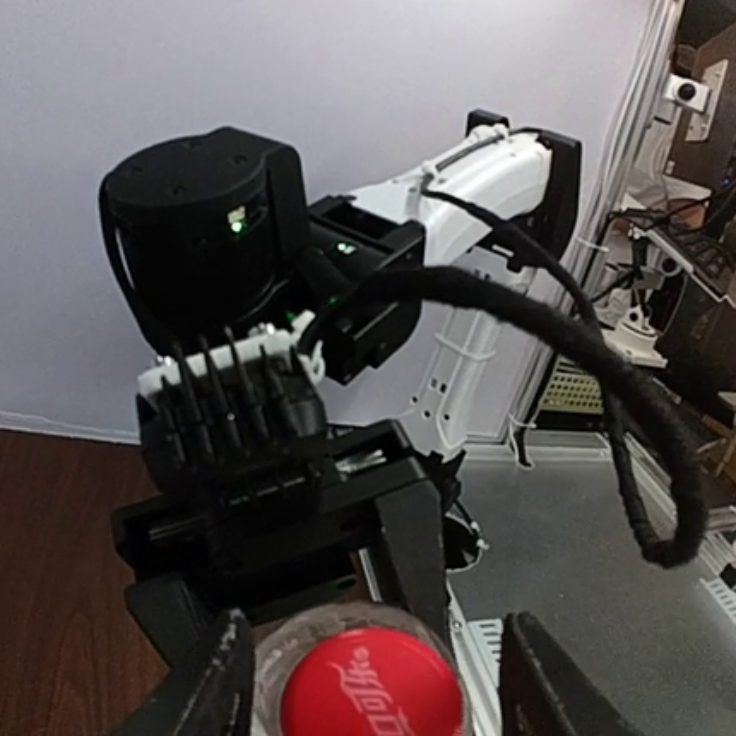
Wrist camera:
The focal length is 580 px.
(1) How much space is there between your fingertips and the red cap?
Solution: 1.3 centimetres
